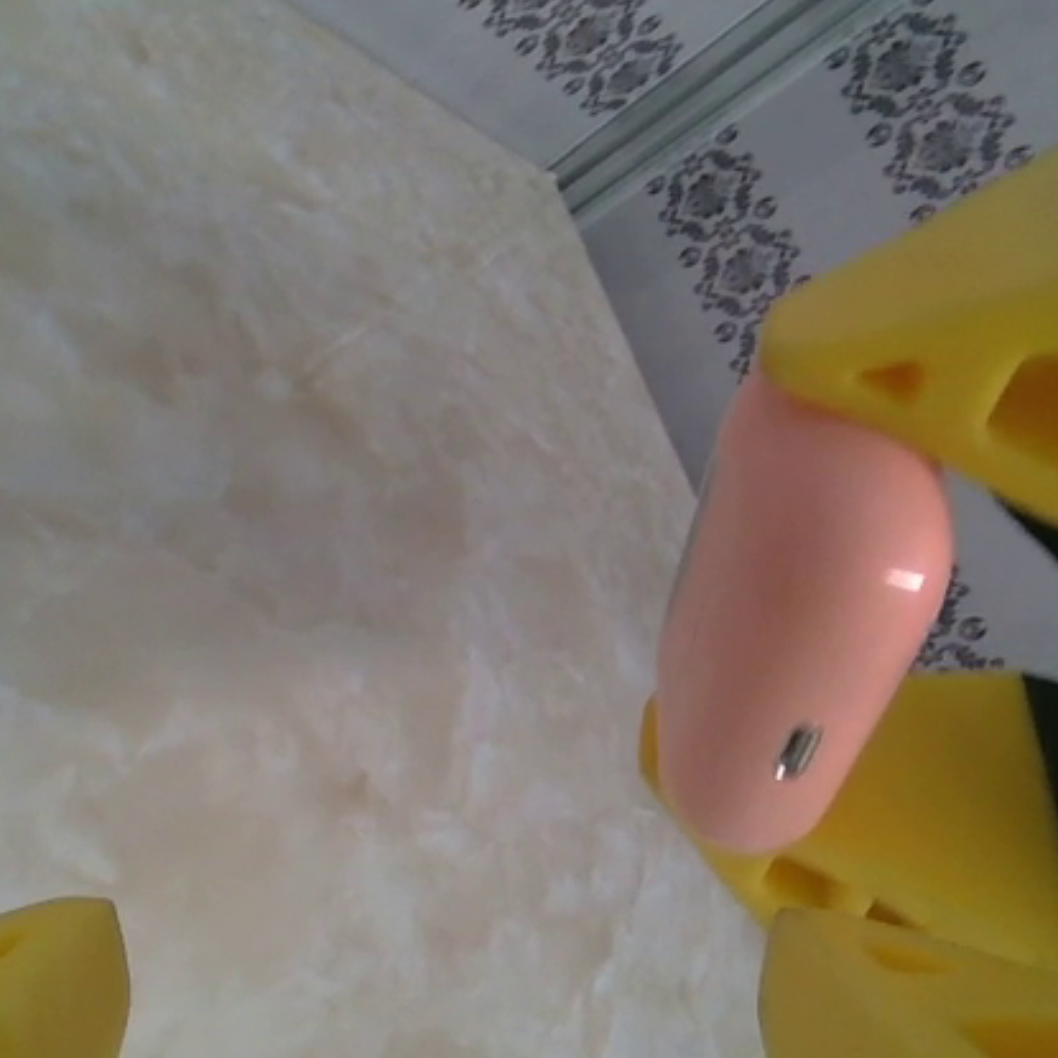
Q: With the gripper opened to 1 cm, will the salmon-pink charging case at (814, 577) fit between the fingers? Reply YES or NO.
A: NO
